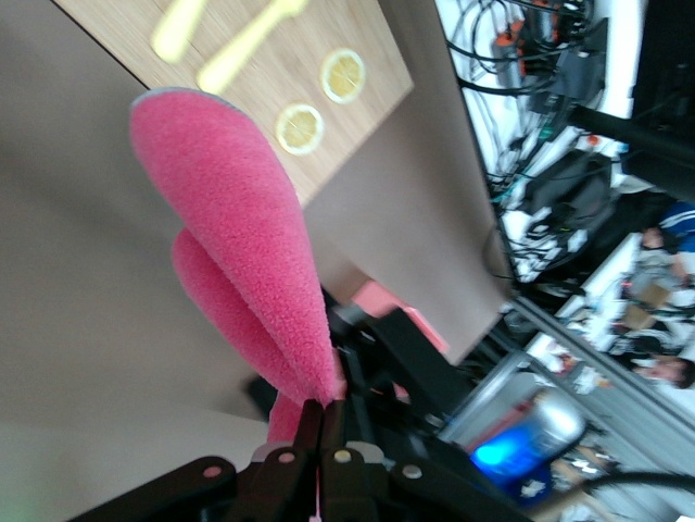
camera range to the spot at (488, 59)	63 centimetres
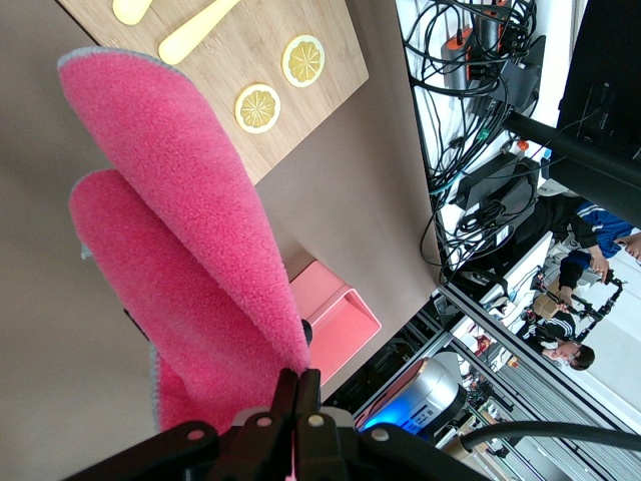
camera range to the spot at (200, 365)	18 centimetres
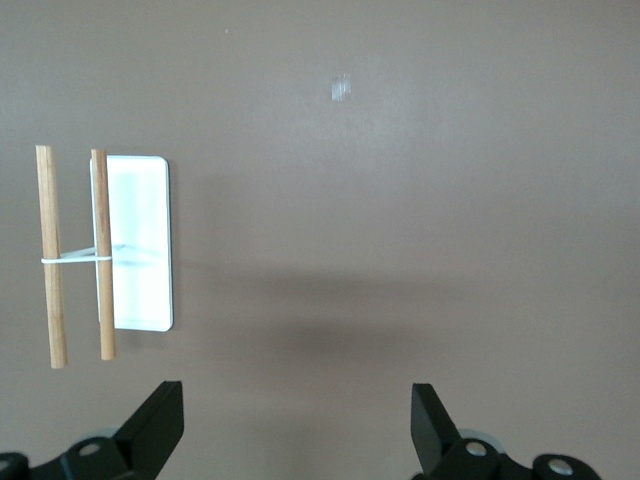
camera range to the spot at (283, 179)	51 centimetres
